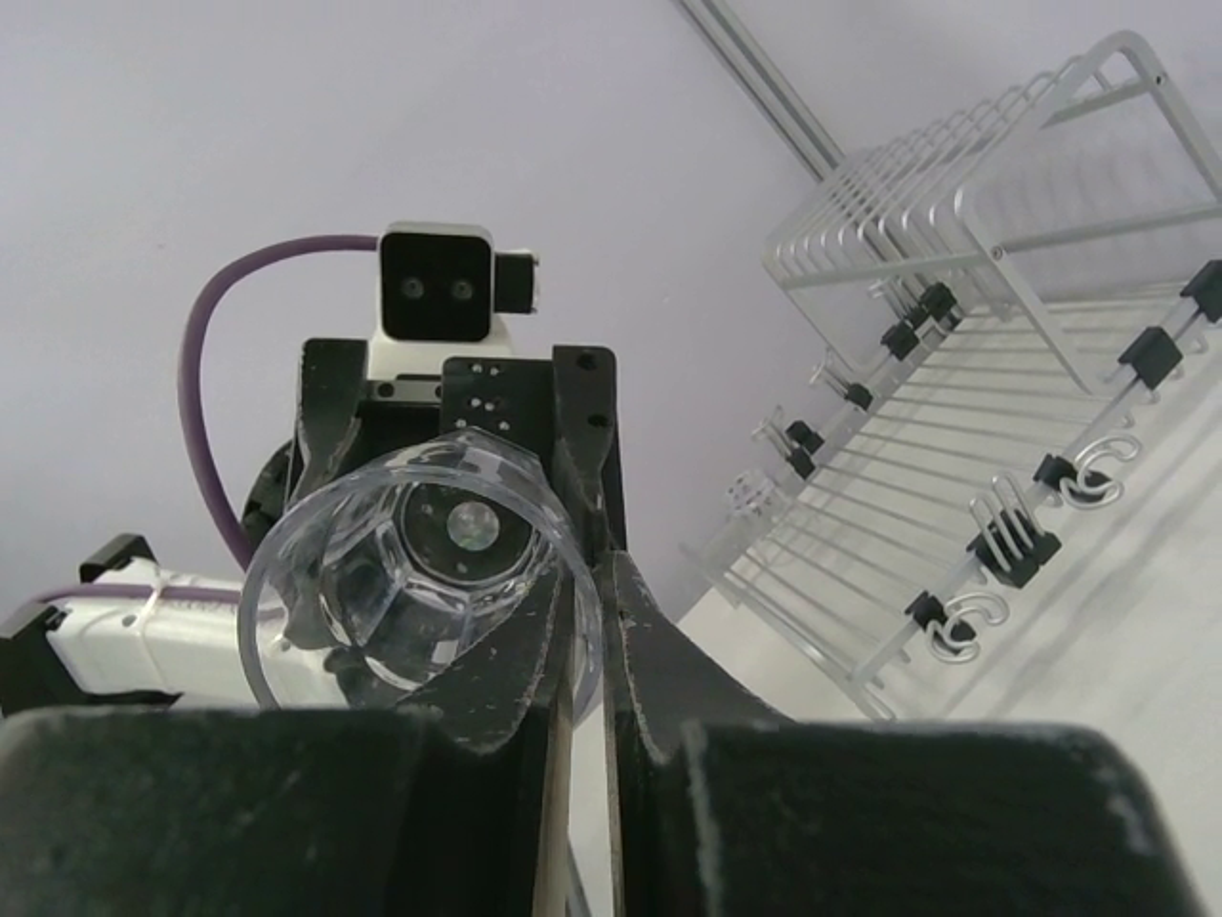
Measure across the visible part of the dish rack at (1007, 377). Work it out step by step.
Actual size ≈ 34.3 cm
Opposite edges: (804, 206), (1123, 482)
Size in the image = sqrt((1123 - 804)^2 + (482 - 206)^2) = 422 px
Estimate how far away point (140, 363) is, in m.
0.725
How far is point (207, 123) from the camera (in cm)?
70.9
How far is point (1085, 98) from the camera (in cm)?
49.4
